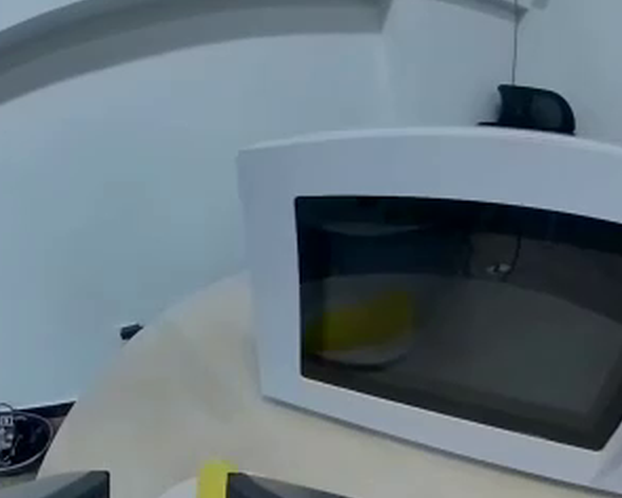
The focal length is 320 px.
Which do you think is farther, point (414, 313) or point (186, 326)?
point (186, 326)

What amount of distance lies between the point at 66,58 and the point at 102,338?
1031 millimetres

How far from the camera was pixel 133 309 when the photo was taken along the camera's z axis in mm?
1043

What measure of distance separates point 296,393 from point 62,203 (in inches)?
39.93

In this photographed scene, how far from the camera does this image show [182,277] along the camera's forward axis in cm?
109.3

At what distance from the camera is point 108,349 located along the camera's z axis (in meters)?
1.035

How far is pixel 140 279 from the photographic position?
102.8cm

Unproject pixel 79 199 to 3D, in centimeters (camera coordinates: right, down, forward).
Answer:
(-73.5, -20.4, 87.1)

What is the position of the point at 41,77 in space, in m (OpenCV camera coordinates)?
(-0.765, -0.610, 0.733)

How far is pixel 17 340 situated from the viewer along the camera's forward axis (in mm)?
852

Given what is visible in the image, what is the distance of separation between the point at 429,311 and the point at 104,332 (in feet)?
3.901

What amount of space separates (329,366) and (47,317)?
117.8 centimetres

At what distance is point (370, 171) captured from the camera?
8.46 inches

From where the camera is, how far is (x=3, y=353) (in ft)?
2.723

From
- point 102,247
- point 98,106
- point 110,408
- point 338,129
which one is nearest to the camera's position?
point 110,408

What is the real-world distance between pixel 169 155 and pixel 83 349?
2.744 feet

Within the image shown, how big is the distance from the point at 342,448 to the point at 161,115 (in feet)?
3.375

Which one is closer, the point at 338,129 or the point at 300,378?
the point at 300,378

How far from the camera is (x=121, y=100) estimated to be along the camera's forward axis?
86.6cm

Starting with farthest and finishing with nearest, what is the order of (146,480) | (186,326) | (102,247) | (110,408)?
(102,247), (186,326), (110,408), (146,480)

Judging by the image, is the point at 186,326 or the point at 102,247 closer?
the point at 186,326

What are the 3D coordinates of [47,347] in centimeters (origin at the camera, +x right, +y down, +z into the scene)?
(-102.4, 36.5, 91.7)

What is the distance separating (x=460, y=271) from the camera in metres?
0.222
